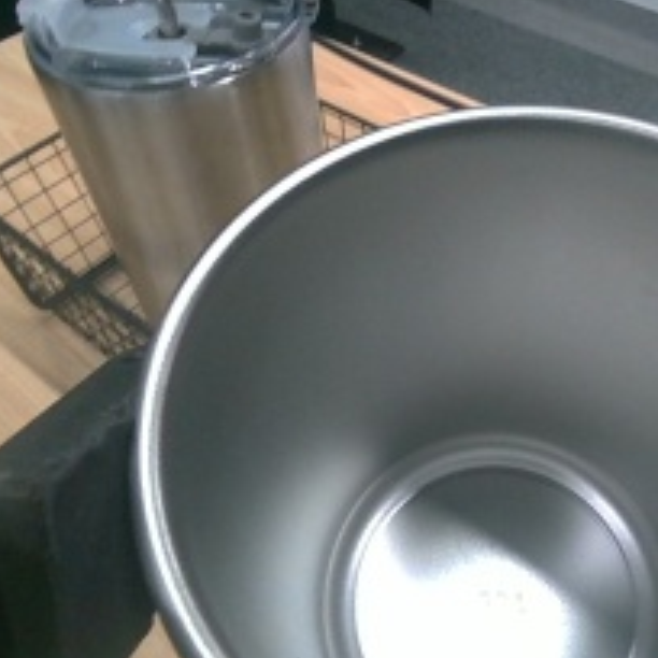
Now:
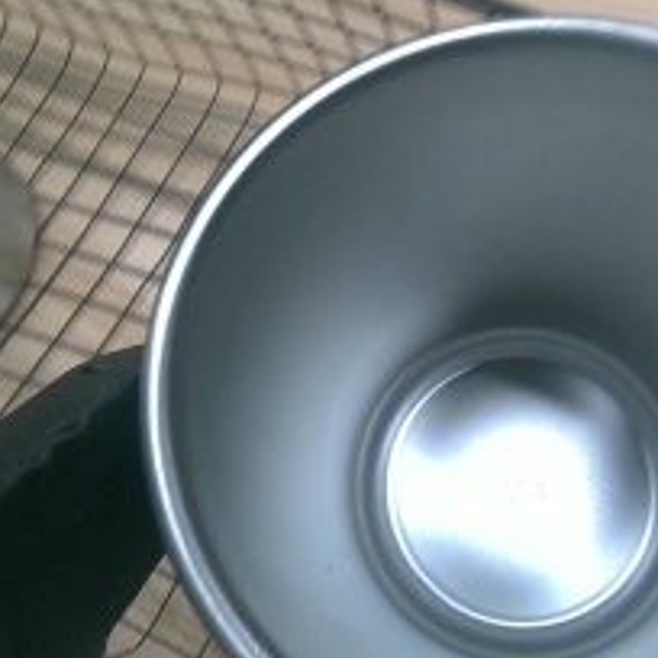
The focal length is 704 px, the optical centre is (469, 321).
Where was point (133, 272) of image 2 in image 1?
hidden
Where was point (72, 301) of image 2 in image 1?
hidden
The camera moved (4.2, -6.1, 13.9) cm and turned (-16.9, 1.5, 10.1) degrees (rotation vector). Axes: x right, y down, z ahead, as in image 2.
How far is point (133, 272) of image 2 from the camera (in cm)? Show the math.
In image 1: hidden, so can't triangulate
Depth by eye ≈ 19.3 cm
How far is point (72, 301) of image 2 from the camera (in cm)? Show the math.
In image 1: hidden, so can't triangulate
Depth by eye ≈ 19.0 cm
